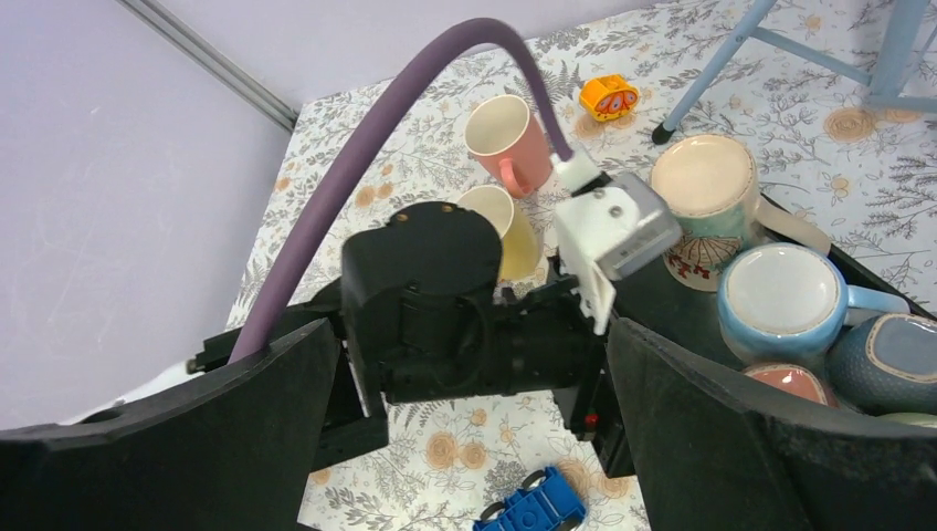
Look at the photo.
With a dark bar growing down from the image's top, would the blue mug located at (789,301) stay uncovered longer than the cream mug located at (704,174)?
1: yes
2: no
1
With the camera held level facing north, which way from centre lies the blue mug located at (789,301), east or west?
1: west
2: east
2
